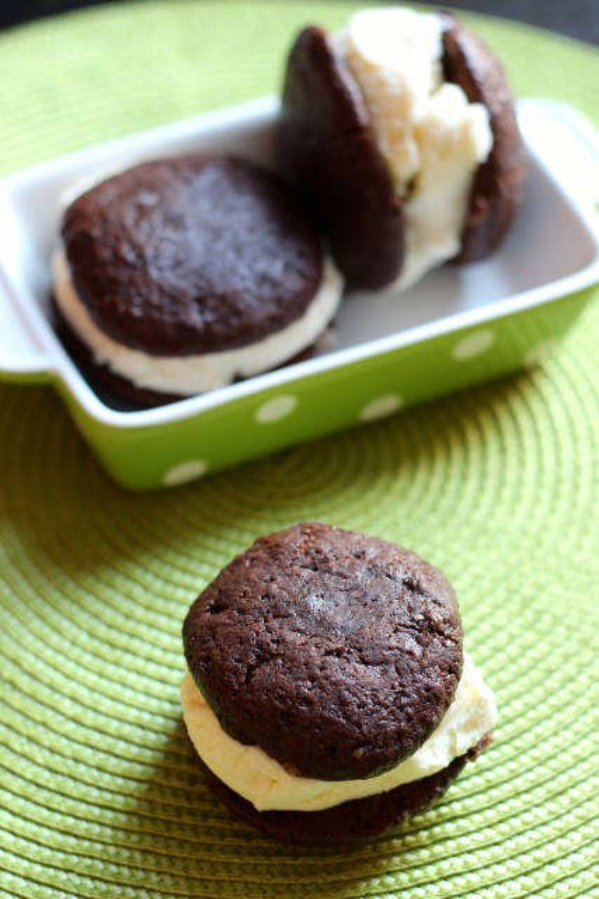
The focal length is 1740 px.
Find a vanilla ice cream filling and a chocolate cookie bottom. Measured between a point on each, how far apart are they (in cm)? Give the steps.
Vanilla ice cream filling: pixel (330, 794), depth ≈ 41.4 cm
Chocolate cookie bottom: pixel (347, 812), depth ≈ 42.1 cm
Gap across the image ≈ 0.7 cm
Depth gap = 42.1 − 41.4 = 0.7 cm
Distance = √(gap across the image² + depth gap²) = √(0.7² + 0.7²) = 1.0 cm
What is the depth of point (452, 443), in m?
0.516
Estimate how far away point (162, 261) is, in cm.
48.8
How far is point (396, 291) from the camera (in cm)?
52.7
